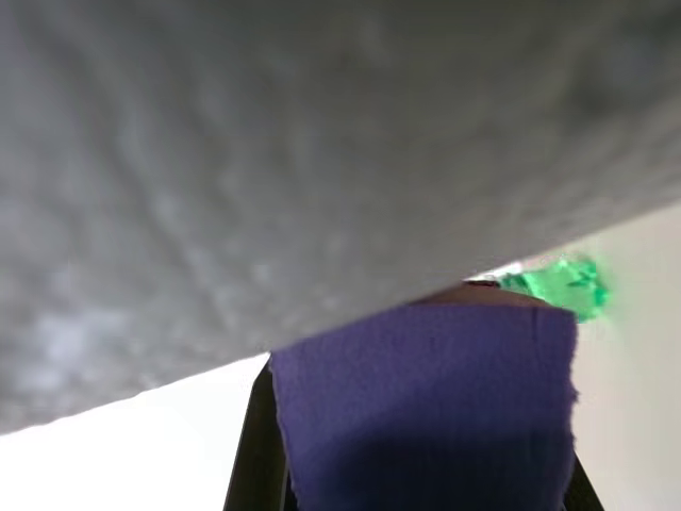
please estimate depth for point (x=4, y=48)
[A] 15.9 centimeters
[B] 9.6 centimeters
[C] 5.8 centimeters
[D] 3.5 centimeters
D
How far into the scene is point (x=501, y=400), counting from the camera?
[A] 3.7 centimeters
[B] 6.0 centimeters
B
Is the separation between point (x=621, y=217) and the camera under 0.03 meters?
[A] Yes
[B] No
B
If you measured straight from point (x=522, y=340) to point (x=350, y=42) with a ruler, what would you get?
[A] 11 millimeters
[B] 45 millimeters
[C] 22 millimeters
B
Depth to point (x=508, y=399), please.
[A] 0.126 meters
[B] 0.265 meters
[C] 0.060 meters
C
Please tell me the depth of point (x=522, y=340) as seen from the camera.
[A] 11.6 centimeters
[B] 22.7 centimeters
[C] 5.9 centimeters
C
